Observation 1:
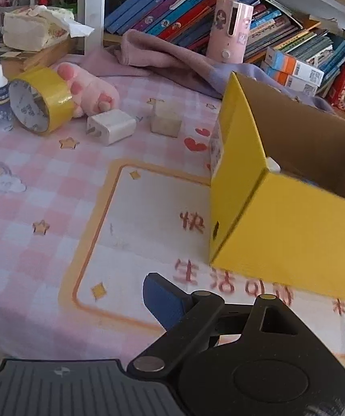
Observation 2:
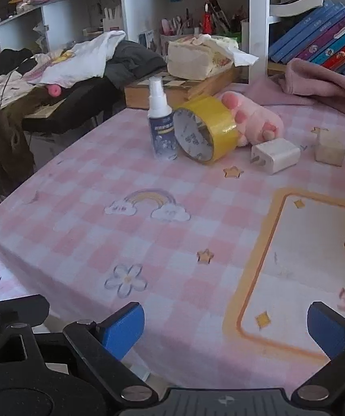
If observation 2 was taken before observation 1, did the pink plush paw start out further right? yes
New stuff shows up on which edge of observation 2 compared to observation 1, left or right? left
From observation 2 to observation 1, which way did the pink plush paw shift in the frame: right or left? left
